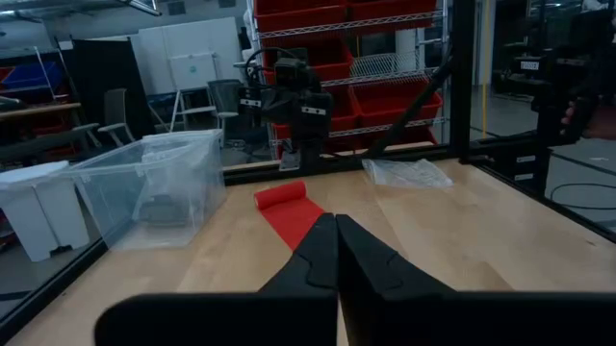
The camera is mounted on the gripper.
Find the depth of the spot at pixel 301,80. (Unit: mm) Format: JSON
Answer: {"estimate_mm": 587}
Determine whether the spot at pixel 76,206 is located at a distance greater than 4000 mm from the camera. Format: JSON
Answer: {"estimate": false}
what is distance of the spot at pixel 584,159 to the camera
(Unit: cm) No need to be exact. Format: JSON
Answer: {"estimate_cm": 268}
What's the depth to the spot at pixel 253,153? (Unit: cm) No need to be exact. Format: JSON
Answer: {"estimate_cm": 344}
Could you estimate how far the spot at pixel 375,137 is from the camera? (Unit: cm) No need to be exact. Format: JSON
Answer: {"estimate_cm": 213}
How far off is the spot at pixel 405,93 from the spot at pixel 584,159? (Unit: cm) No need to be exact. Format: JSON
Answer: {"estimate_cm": 183}
